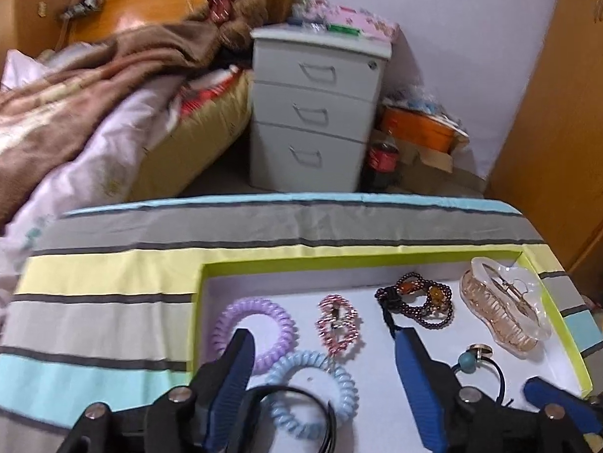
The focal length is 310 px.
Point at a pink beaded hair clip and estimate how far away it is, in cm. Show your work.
Position in the image: (337, 325)
Edge pixels: (317, 327), (357, 324)
Apparent size = sqrt((357 - 317)^2 + (327 - 324)^2) = 40 px
Actual size: about 2.8 cm
Distance from the camera = focal length * actual size / apparent size = 310 * 2.8 / 40 = 21.7 cm
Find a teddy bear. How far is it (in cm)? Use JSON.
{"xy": [235, 4], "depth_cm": 70.8}
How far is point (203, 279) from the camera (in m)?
0.18
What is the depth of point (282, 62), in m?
0.75
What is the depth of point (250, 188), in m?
1.10
